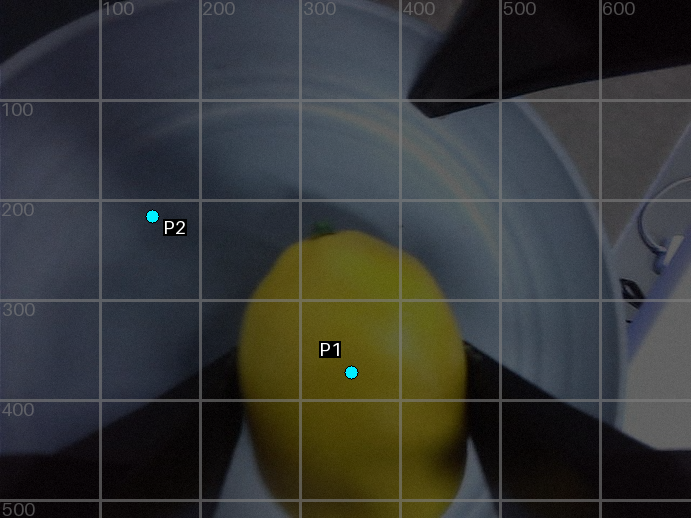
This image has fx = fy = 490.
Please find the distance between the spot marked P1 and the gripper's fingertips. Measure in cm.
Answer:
3.1 centimeters.
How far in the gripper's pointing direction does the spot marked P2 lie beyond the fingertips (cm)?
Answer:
4.3 centimeters.
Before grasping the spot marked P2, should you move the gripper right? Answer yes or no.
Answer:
No.
